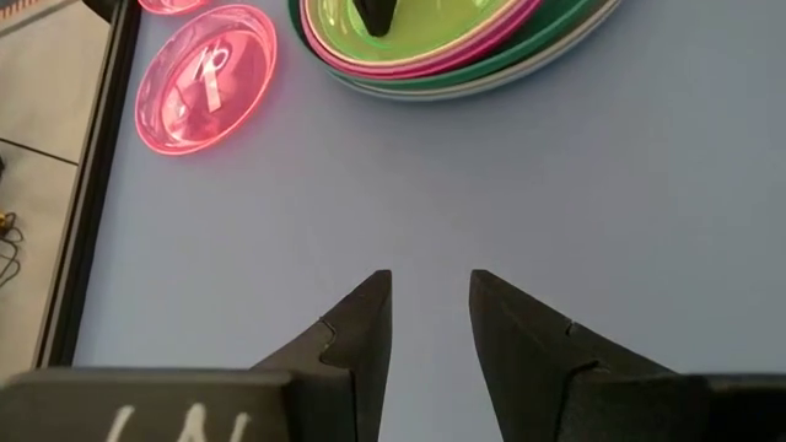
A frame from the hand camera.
* **the hot pink plate near [209, 74] alignment move from the tool axis:** Left by 18.6 cm, up by 6.2 cm.
* **finger alignment to the translucent green plate near [432, 22]:** Right by 1.4 cm, up by 9.3 cm.
* **the hot pink plate near [209, 74] distance along gripper axis:** 29.8 cm.
* **TCP approach offset of the translucent green plate near [432, 22]:** 20.1 cm.
